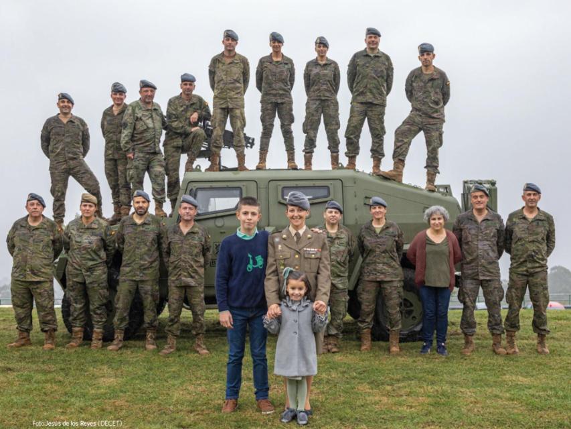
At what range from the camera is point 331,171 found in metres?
8.52

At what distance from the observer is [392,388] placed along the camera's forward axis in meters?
6.01

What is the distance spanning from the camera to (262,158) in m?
9.48

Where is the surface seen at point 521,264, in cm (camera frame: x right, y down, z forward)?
(251, 53, 739)

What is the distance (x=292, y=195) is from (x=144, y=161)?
179 inches

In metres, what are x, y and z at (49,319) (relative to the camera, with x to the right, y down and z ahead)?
(-2.73, 1.21, 8.03)

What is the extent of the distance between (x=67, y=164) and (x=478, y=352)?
5.85 metres

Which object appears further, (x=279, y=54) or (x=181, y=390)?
(x=279, y=54)

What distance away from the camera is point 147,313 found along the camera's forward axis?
25.7ft

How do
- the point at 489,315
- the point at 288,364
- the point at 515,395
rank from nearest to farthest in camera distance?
the point at 288,364
the point at 515,395
the point at 489,315

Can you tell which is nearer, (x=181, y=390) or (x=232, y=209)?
(x=181, y=390)

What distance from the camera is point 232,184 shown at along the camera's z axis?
8399mm

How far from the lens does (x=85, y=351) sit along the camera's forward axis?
7771 millimetres

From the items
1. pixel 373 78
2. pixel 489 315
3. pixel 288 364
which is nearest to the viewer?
pixel 288 364

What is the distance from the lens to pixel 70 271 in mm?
7982

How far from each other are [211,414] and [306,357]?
3.11ft

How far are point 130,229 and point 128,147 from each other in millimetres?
1581

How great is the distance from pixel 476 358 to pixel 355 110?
3839 mm

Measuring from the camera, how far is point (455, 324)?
10350 millimetres

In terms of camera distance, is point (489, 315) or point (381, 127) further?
point (381, 127)

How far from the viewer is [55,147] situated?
945cm

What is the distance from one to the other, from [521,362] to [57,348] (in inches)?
202

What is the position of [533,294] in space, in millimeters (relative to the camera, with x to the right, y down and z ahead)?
(2654, 857, 7425)
